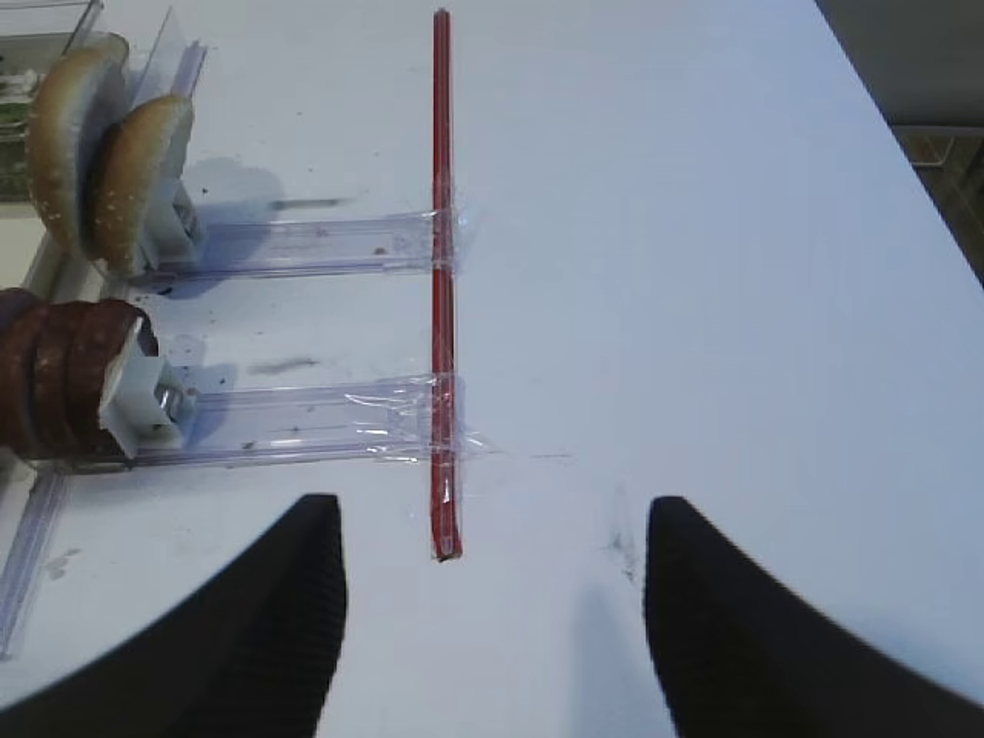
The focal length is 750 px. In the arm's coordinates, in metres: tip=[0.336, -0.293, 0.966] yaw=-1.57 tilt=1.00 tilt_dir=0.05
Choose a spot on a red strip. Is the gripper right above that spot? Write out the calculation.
Red strip: at (442, 277)
Where the gripper would land: (525, 733)
Offset right in the image ≈ -0.040 m
Offset up in the image ≈ 0.210 m
Image right, in the arm's axes = (cos(yaw), sin(yaw)) = (cos(-1.57), sin(-1.57)) = (0.001, -1.000)
Image up, in the arm's axes = (-sin(yaw), cos(yaw)) = (1.000, 0.001)
Move = offset right × image right + offset up × image up = -0.040 × (0.001, -1.000) + 0.210 × (1.000, 0.001) = (0.210, 0.040) m
Target = tip + move = (0.336, -0.293) + (0.210, 0.040) = (0.546, -0.253) m
Distance to move = √(0.210² + 0.040²) = 0.214 m
Lined up (within 0.02 m)? 0.214 ≥ 0.02, so no
